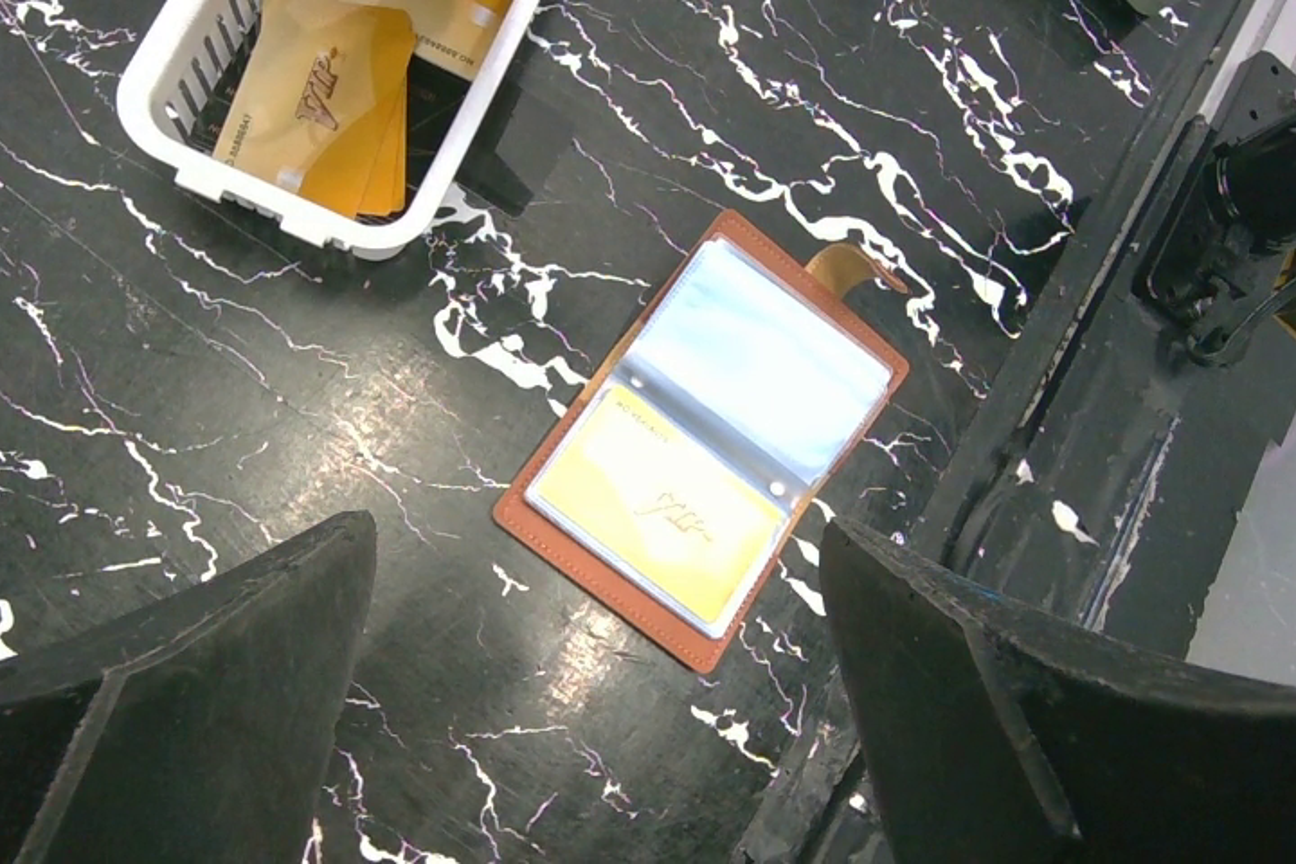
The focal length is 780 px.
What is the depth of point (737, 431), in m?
0.313
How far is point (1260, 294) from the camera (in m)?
0.416
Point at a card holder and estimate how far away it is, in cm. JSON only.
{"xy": [722, 413], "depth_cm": 31.2}
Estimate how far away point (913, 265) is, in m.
0.368
